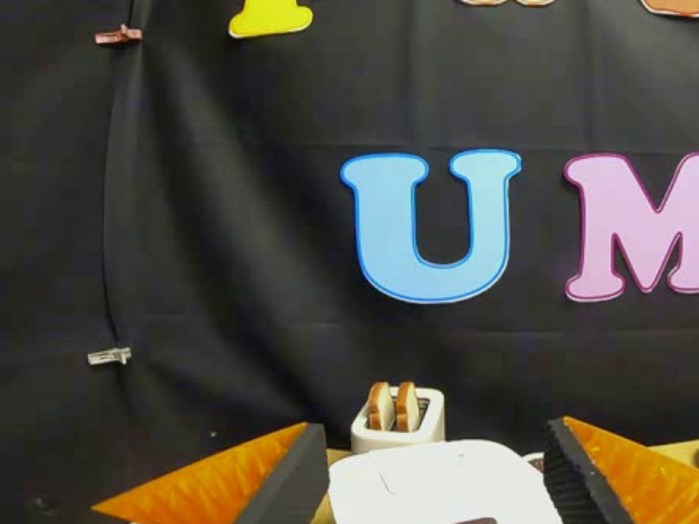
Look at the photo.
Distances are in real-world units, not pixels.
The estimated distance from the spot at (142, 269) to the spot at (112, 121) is 14.1 inches.
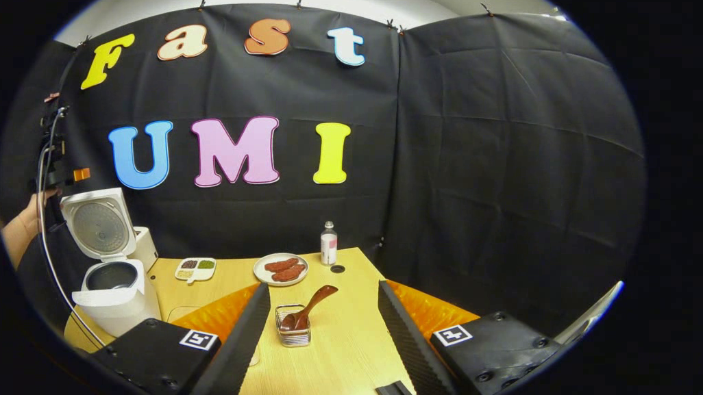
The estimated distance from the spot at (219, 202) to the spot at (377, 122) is 33.3 inches.
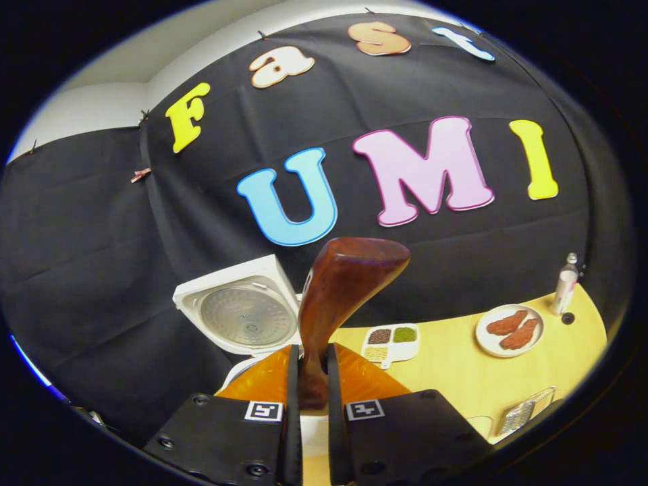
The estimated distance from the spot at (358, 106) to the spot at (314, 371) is 27.9 inches.
